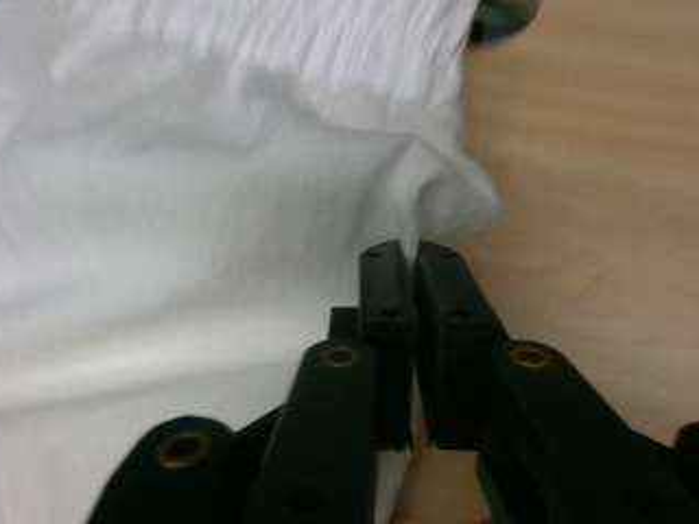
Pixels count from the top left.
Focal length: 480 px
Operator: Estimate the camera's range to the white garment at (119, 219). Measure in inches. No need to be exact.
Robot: 6 inches
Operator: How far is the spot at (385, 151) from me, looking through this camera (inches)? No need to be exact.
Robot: 5 inches
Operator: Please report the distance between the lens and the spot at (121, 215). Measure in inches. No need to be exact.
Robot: 6 inches
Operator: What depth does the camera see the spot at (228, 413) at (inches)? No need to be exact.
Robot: 4 inches
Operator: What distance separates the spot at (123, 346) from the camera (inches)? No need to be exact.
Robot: 5 inches
